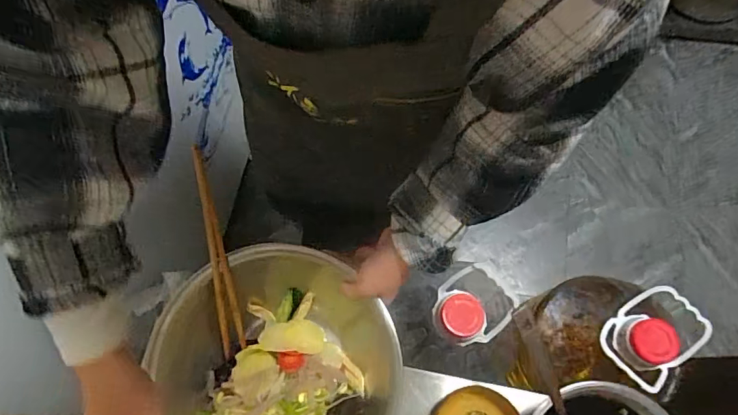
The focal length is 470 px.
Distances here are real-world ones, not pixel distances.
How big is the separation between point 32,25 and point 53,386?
0.575 m

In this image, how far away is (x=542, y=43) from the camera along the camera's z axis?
256 millimetres

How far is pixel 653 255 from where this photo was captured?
123.6 cm

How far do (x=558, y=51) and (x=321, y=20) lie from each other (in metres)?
0.136

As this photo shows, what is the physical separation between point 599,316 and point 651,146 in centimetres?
69.7

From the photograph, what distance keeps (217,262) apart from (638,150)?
1.251 meters

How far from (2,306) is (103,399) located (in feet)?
1.237

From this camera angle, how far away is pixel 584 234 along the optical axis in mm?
1289

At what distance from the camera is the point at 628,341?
74.7 centimetres

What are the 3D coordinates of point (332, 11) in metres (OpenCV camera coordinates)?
(-0.021, -0.113, 0.270)

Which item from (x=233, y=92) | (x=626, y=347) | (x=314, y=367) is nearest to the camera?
(x=314, y=367)

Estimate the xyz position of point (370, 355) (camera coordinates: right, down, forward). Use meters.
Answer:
(0.002, 0.182, 0.575)

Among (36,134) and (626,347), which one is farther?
(626,347)

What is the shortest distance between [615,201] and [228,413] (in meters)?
1.168

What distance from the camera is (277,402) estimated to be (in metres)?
0.535

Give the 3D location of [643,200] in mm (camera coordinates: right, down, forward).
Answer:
(761, -21, 1294)

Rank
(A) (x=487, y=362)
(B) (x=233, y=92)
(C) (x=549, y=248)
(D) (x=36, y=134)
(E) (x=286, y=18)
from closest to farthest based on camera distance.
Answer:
1. (E) (x=286, y=18)
2. (D) (x=36, y=134)
3. (A) (x=487, y=362)
4. (B) (x=233, y=92)
5. (C) (x=549, y=248)

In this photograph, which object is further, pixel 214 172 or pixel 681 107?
pixel 681 107

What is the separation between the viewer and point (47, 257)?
0.344 metres

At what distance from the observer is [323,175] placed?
0.752m

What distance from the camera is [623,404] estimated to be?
0.517m

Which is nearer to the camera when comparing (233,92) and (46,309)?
(46,309)

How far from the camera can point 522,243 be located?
1.300 metres
